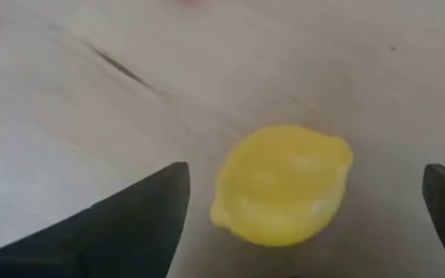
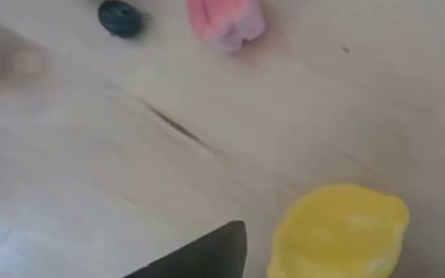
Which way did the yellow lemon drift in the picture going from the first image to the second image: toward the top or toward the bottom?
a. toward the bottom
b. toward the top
a. toward the bottom
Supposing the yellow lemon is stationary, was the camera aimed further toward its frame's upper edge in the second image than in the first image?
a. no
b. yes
b. yes
